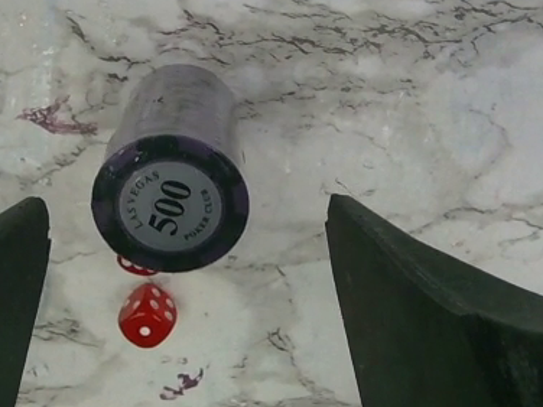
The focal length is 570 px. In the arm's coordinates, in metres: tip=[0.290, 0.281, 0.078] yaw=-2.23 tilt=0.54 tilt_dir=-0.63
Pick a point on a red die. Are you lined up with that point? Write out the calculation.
Red die: pixel (149, 311)
Where the gripper would land: (187, 212)
Gap right in the picture: about -0.020 m
Gap up in the picture: about -0.067 m
Picture right, in the arm's axes = (cos(yaw), sin(yaw)) = (cos(-2.23), sin(-2.23)) = (-0.612, -0.790)
Picture up, in the arm's axes = (-sin(yaw), cos(yaw)) = (0.790, -0.612)
Move = gap right * picture right + gap up * picture up = -0.020 * (-0.612, -0.790) + (-0.067) * (0.790, -0.612) = (-0.041, 0.057) m
Target = tip + move = (0.290, 0.281) + (-0.041, 0.057) = (0.249, 0.338) m
Length of the move = sqrt((-0.041)^2 + 0.057^2) = 0.070 m
Lined up (within 0.02 m)? 0.070 >= 0.02, so no
